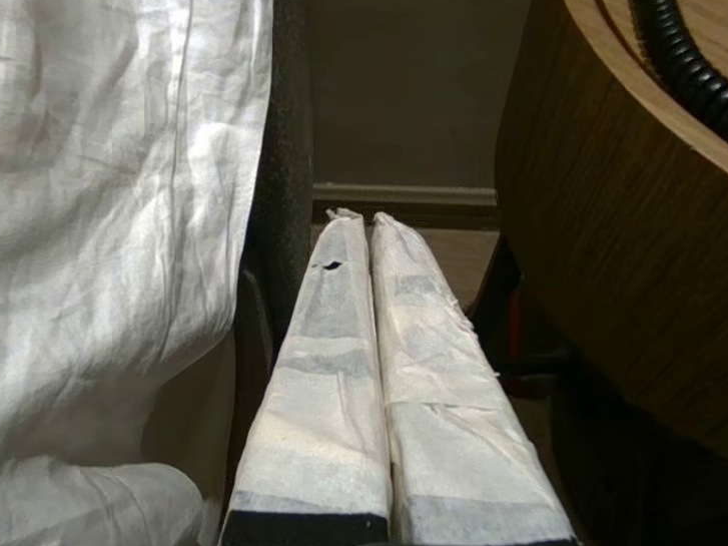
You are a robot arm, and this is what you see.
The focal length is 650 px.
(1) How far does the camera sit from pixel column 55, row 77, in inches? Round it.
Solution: The camera is 8 inches from pixel column 55, row 77.
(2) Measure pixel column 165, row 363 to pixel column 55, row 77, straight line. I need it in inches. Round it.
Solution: The distance is about 4 inches.
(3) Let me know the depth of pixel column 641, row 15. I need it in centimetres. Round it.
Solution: That's 28 centimetres.
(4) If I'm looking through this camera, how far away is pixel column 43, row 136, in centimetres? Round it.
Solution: The camera is 20 centimetres from pixel column 43, row 136.
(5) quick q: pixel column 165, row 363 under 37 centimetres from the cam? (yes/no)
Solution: yes
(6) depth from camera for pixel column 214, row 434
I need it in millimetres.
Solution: I'd say 401 millimetres.
